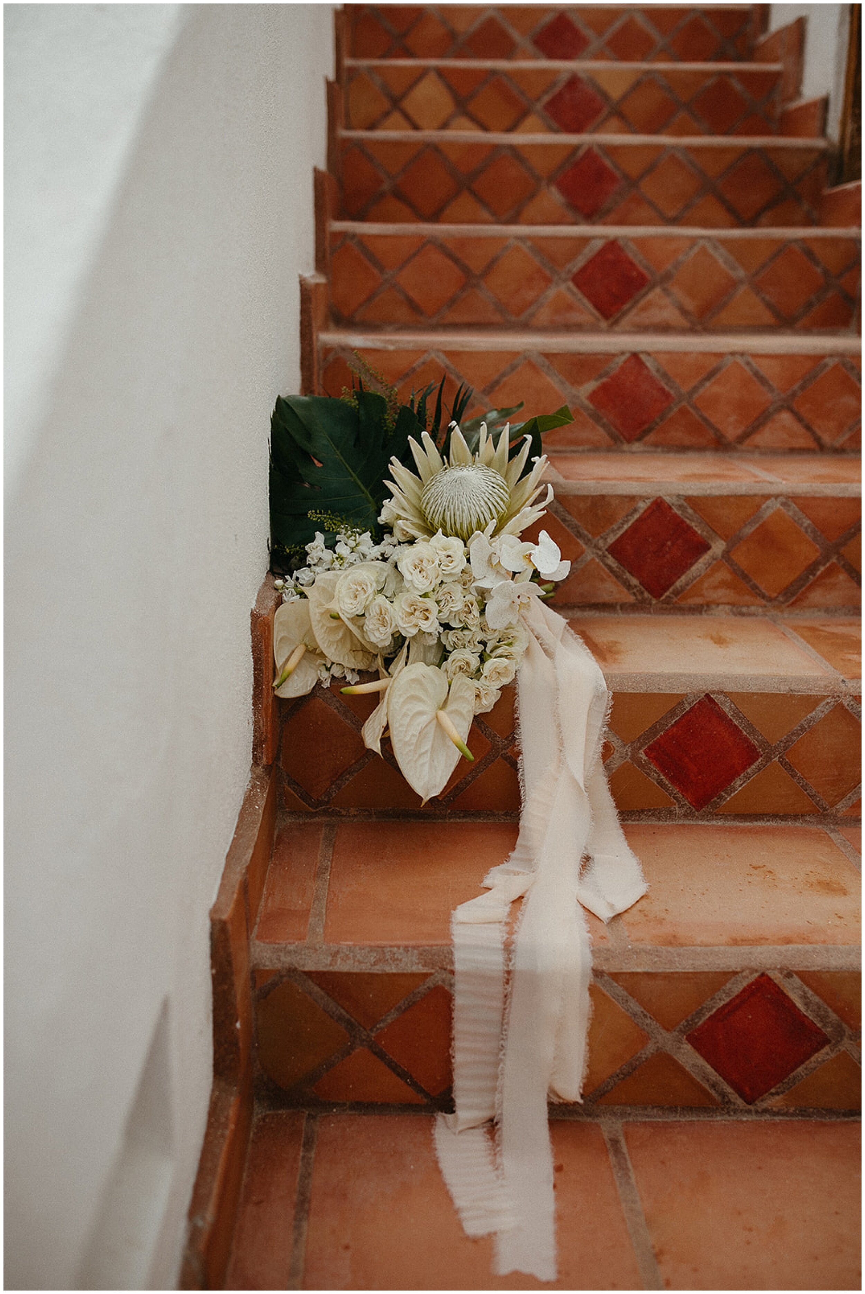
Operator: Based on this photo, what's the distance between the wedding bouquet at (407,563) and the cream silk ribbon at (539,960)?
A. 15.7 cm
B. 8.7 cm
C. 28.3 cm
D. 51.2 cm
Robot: D
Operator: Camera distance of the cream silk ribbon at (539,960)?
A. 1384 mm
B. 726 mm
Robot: A
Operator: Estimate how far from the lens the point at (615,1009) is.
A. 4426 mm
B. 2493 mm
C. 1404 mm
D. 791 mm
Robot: C
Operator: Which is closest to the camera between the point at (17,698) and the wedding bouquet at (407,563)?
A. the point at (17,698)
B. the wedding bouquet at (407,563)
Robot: A
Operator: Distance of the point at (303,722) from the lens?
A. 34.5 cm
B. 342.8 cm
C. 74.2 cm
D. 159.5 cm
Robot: D
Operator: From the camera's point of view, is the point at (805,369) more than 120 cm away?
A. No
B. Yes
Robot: B
